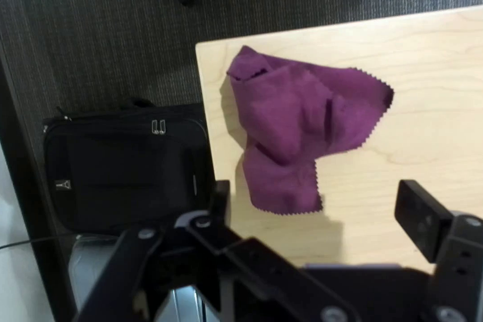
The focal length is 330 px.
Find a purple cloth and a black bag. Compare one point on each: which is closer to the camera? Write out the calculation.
Purple cloth: pixel (311, 106), depth ≈ 20.8 cm
Black bag: pixel (130, 175), depth ≈ 82.8 cm
Comparison: 20.8 < 82.8
Closer to the camera: purple cloth
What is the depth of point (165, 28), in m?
0.98
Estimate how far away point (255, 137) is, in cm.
21.5
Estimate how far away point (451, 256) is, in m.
0.09
